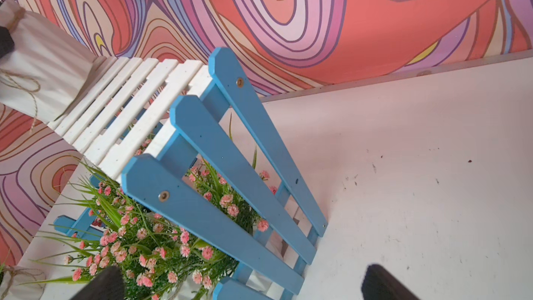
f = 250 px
Relative to the end effector, the rack located at (221, 160) falls on the left.
For the fingertips to be even with the rack located at (221, 160), the arm must advance 8.4 cm.
